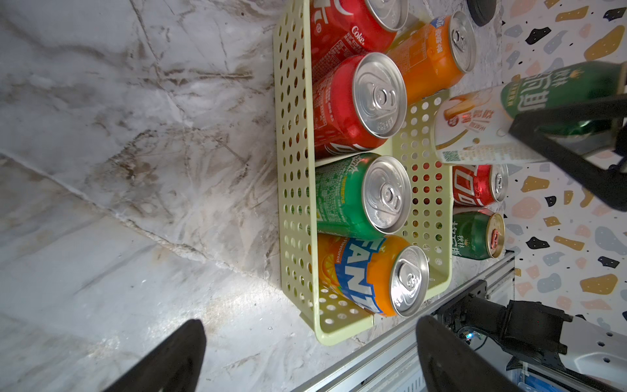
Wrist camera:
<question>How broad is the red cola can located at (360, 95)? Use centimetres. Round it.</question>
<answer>7 centimetres</answer>
